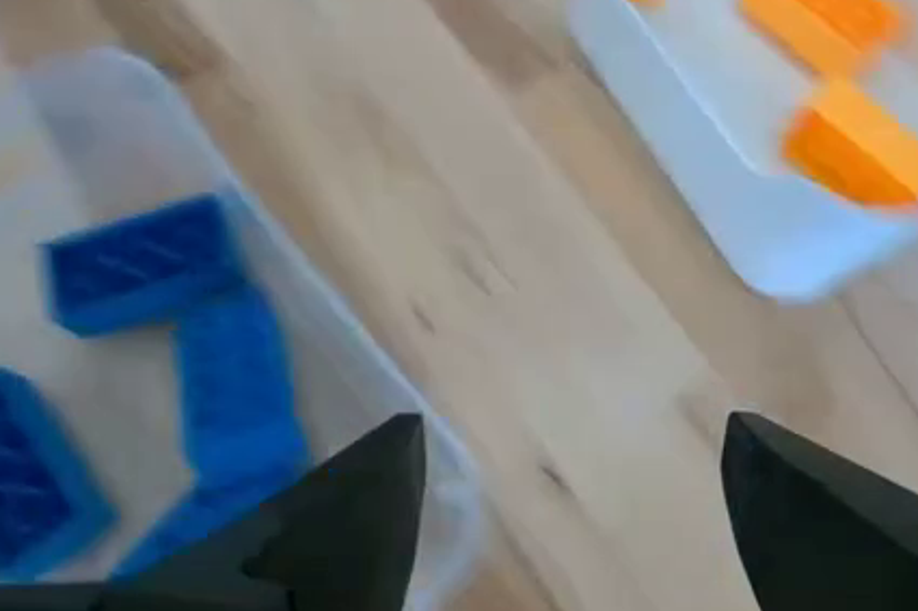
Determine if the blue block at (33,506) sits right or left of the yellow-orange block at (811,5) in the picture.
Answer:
left
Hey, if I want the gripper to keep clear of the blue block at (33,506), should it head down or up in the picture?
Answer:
up
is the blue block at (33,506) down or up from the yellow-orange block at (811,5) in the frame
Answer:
down
